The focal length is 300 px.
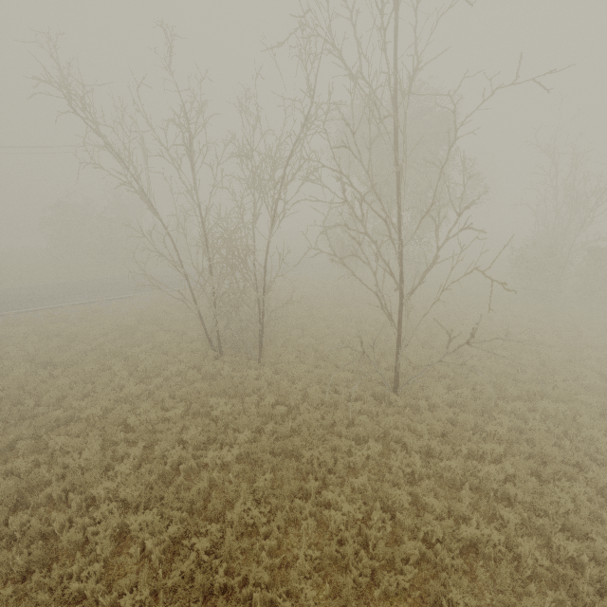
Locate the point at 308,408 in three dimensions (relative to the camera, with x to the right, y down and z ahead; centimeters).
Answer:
(17, 347, 1006)

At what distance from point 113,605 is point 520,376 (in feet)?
45.8

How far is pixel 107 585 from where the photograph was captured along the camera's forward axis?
5895 mm

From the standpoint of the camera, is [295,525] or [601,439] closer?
[295,525]

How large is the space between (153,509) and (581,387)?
47.7ft

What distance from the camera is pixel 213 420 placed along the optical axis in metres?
10.2

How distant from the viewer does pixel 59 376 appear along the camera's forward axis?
41.0 ft

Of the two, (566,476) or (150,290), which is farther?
(150,290)

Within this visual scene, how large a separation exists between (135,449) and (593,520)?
1151 cm

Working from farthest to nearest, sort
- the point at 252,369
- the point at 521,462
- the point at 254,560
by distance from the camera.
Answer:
the point at 252,369 → the point at 521,462 → the point at 254,560

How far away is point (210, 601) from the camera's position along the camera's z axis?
5.65 metres

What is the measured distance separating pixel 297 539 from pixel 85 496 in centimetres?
521

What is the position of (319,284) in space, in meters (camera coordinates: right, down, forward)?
(1.25, -1.55, 24.25)

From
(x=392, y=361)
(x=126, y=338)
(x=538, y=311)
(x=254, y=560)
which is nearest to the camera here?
(x=254, y=560)

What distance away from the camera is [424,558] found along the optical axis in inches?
247

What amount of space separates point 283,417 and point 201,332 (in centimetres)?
787

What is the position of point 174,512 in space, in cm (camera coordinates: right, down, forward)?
(-290, 471, 684)

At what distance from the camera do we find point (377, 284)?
1050 cm

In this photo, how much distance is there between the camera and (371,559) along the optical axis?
6.30m

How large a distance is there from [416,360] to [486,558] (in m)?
7.44

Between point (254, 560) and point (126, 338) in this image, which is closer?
point (254, 560)

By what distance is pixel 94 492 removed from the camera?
714 cm

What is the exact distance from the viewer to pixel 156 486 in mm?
7184
